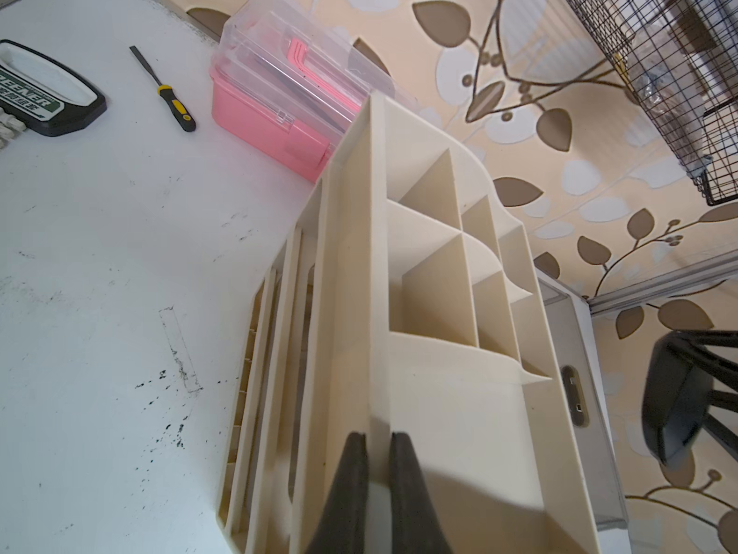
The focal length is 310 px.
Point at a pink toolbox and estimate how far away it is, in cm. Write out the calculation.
Location: (295, 81)
Opposite edges: (256, 147), (341, 38)
Apparent span = sqrt((341 - 256)^2 + (147 - 38)^2) = 138 px
Actual span ≈ 18.3 cm
Depth = focal length * actual span / apparent span = 310 * 18.3 / 138 = 41.1 cm
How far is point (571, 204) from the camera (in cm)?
62.6
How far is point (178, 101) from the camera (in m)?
0.40
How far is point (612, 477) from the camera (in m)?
0.60
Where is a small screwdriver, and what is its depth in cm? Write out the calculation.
Location: (164, 91)
Opposite edges: (135, 46), (192, 131)
Apparent span = sqrt((192 - 135)^2 + (131 - 46)^2) = 102 px
Actual span ≈ 13.4 cm
Depth = focal length * actual span / apparent span = 310 * 13.4 / 102 = 40.7 cm
